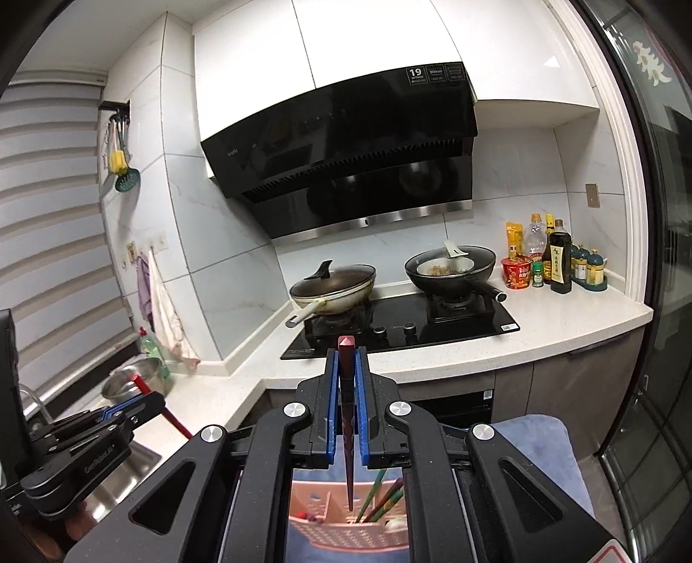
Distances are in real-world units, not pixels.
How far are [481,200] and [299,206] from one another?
773mm

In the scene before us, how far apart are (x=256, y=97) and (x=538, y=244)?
1219 millimetres

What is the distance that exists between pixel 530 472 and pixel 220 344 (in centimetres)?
90.0

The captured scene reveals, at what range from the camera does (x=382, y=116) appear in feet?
2.158

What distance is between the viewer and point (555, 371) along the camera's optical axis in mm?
576

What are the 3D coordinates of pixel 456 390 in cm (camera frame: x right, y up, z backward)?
(29.6, -27.0, -65.4)

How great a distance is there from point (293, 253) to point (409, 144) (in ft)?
2.470

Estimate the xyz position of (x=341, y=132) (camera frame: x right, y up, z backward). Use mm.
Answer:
(-20, 476, -706)

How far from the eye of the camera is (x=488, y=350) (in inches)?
24.61

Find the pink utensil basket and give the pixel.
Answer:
(346, 529)

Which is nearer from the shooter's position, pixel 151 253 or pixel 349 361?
pixel 349 361

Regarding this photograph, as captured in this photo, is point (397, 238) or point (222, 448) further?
point (397, 238)

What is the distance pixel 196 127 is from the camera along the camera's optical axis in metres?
0.741

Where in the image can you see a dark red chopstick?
(346, 416)

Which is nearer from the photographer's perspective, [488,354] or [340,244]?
[488,354]

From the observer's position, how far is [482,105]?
0.605 m

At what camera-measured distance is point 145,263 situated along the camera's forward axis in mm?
735

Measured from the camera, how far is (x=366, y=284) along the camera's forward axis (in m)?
0.897

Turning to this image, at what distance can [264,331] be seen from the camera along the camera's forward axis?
1.048 meters
